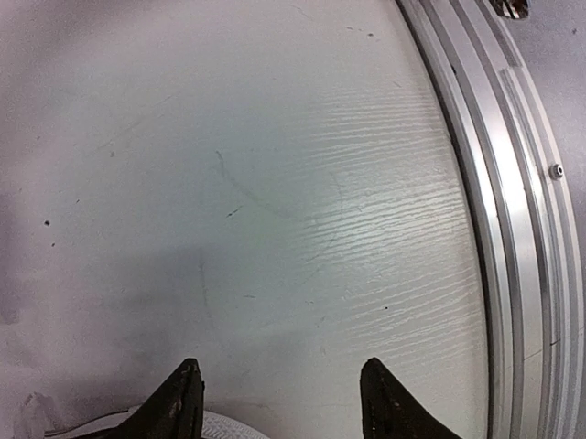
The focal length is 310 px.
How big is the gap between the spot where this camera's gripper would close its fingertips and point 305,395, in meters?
0.088

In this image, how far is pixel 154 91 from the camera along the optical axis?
18.3 cm

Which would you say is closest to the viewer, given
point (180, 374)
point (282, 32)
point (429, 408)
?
point (180, 374)

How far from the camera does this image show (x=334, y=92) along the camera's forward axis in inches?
7.24

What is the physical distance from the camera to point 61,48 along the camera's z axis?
189 mm

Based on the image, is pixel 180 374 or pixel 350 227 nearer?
pixel 180 374

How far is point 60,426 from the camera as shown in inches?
6.01

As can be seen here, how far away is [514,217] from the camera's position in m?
0.164

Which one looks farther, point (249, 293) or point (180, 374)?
point (249, 293)

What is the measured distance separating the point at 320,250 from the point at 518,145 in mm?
156

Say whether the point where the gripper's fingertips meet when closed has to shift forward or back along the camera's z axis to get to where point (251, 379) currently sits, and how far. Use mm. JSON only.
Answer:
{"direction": "forward", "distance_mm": 69}

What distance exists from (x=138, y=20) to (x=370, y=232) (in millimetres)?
229

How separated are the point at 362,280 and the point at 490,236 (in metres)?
0.087

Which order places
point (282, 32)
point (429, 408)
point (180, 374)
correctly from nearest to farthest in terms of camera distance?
point (180, 374), point (429, 408), point (282, 32)

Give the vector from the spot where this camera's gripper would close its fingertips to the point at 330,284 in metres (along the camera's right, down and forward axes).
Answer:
(0.025, -0.012, 0.076)

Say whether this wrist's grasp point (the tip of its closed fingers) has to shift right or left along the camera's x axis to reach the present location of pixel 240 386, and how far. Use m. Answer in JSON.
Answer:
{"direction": "left", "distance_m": 0.026}

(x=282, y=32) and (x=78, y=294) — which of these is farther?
(x=282, y=32)

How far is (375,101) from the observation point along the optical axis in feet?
0.602

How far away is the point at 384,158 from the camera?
17.9 cm

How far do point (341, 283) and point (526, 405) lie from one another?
174mm

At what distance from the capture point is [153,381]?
161 mm

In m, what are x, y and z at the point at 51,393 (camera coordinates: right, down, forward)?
(-0.170, 0.131, 0.156)

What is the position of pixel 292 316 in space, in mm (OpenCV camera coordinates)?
(4, 57, 167)

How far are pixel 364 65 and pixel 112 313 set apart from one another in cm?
22.7

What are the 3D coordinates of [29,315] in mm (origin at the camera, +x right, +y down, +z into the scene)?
(-183, 73, 163)

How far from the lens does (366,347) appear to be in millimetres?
165

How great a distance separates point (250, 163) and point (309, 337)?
0.345 ft
